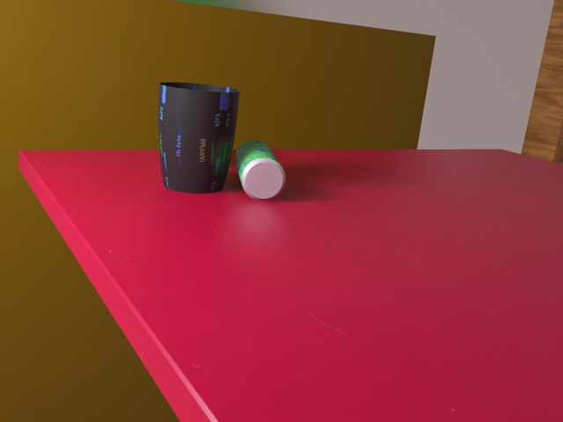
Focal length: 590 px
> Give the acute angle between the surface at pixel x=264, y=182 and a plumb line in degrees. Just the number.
0
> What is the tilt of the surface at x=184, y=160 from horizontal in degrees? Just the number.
83
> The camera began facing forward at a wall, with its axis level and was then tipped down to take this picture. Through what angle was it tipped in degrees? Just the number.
16
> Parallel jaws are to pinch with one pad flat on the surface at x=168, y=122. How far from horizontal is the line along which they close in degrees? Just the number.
3
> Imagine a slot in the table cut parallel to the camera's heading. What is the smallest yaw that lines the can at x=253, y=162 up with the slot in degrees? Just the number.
10
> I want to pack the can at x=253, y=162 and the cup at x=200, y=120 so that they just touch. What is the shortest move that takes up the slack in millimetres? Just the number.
12
